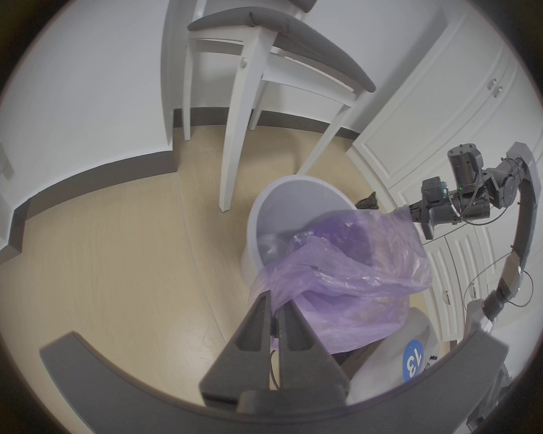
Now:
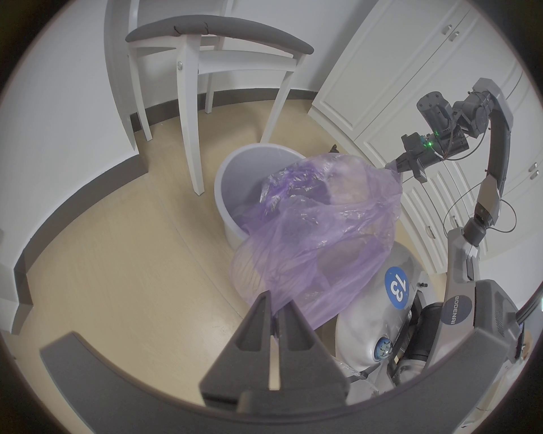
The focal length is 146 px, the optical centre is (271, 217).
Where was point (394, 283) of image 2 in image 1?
[411, 358]
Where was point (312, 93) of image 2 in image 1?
[354, 133]
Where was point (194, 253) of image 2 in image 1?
[201, 274]
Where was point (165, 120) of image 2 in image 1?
[207, 124]
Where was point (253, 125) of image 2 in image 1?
[292, 152]
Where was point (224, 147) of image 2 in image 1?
[260, 167]
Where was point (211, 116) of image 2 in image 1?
[253, 134]
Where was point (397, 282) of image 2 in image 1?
[414, 357]
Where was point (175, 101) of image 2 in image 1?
[223, 108]
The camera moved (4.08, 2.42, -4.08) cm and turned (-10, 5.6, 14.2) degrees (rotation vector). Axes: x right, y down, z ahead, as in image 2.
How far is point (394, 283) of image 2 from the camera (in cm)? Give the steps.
Match in image 1: (411, 358)
Lens distortion: too large to triangulate
Estimated depth ≈ 23.5 cm
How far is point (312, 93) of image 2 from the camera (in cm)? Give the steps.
Match in image 1: (354, 133)
Lens distortion: too large to triangulate
Estimated depth ≈ 104.7 cm
